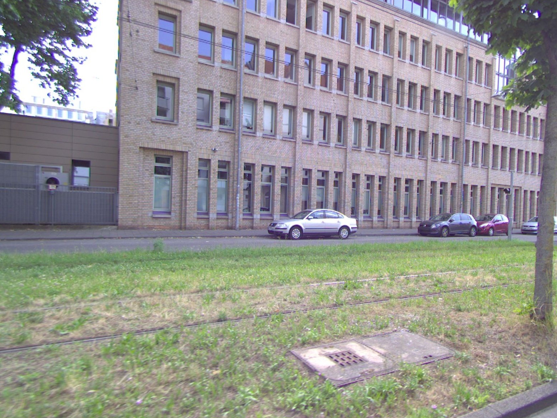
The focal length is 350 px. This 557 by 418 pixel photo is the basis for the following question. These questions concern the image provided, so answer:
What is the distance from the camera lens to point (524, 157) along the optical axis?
32194mm

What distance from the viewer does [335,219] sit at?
56.9ft

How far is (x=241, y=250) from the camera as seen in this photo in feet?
33.5

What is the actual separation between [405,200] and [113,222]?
764 inches

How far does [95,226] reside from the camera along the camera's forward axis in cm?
1708

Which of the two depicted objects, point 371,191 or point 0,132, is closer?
point 0,132

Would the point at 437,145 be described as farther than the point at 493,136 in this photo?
No

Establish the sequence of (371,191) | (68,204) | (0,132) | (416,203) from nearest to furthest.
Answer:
1. (68,204)
2. (0,132)
3. (371,191)
4. (416,203)

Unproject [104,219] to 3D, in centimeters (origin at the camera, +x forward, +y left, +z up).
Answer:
(1737, 810, -50)

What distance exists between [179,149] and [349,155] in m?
10.8

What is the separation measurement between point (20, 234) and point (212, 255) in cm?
877

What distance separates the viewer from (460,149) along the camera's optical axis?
27686mm

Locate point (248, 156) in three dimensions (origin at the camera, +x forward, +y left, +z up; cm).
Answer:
(2018, 167, 284)

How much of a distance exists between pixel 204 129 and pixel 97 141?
5.80 metres

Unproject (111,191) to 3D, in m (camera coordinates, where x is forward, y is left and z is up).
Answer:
(17.44, 7.82, 0.79)

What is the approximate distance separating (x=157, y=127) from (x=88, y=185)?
16.9 ft

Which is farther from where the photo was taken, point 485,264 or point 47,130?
point 47,130

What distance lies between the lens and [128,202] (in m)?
17.6

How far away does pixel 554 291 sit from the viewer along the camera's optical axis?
232 inches

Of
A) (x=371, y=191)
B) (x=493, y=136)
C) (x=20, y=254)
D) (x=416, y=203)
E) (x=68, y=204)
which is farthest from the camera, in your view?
(x=493, y=136)

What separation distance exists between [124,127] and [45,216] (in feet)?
16.6

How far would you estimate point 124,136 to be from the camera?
57.2ft

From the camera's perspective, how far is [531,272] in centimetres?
396
